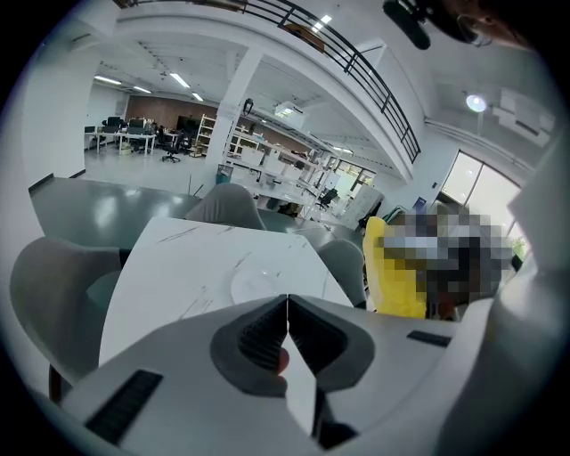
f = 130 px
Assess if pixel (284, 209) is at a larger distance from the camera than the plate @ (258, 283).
yes
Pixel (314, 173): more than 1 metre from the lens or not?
yes
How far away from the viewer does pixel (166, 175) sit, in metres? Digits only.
2.56
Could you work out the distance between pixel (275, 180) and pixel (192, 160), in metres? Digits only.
4.13
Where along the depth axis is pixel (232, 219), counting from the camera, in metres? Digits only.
0.85
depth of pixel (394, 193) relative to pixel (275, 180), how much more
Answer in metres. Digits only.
1.43
